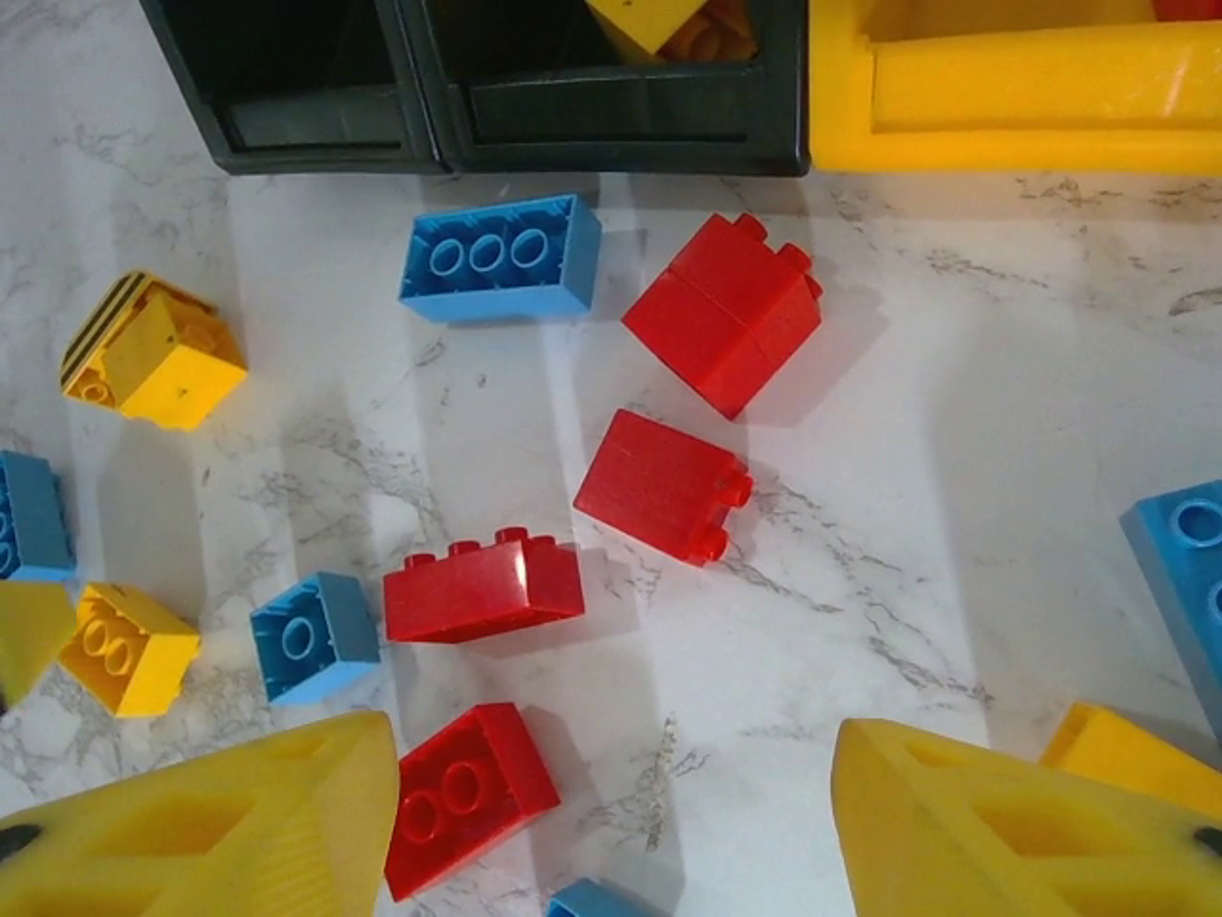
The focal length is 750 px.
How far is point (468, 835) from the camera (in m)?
0.197
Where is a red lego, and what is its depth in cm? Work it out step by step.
Position in the image: (463, 791)
Edges: (419, 746), (485, 849)
Span in the image = √((485 - 419)² + (849 - 746)²) = 122 px
Physical span ≈ 3.3 cm
Depth = focal length · physical span / span in the image = 750 · 3.3 / 122 = 20.3 cm
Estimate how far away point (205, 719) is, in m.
0.275
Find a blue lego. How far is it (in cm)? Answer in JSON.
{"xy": [501, 258], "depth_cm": 23.7}
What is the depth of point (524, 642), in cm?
22.8
